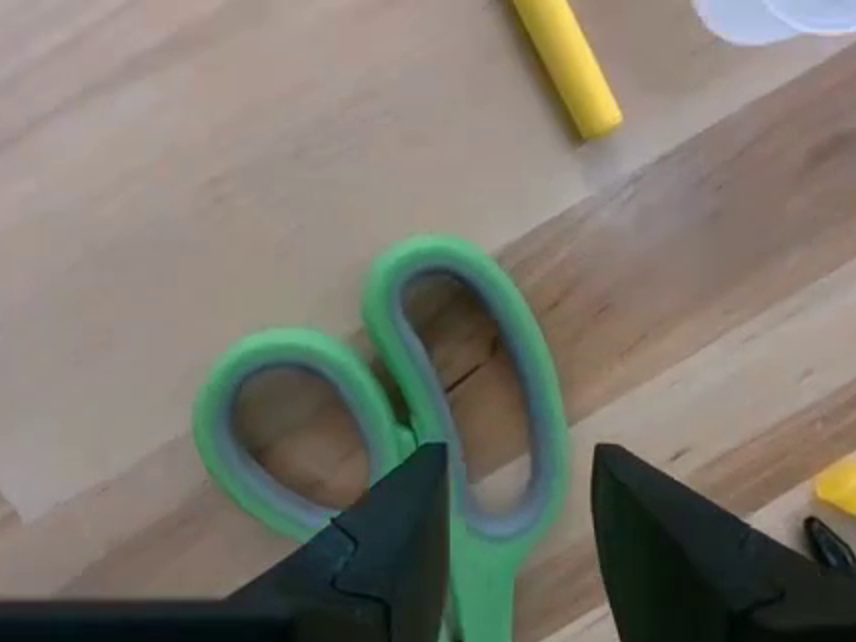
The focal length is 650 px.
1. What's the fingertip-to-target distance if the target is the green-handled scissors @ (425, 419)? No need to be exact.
4 centimetres.
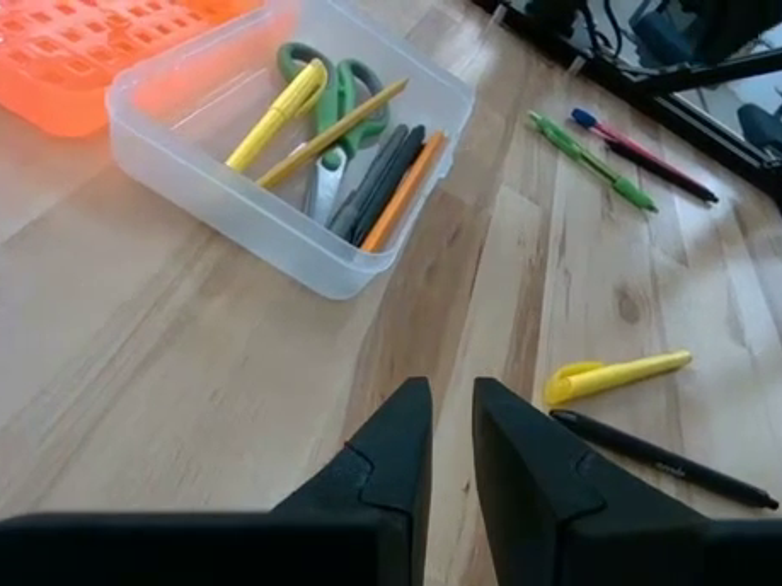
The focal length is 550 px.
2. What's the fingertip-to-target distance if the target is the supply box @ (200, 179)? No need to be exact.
16 centimetres.
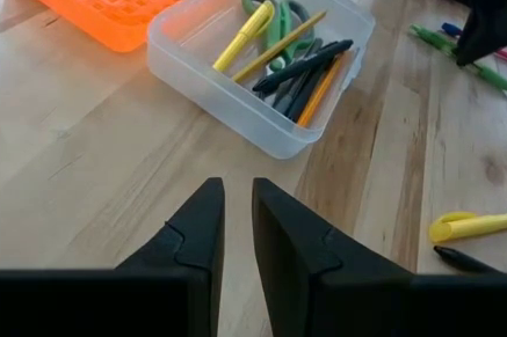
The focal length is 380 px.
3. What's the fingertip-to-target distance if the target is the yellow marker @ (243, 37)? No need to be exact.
22 centimetres.
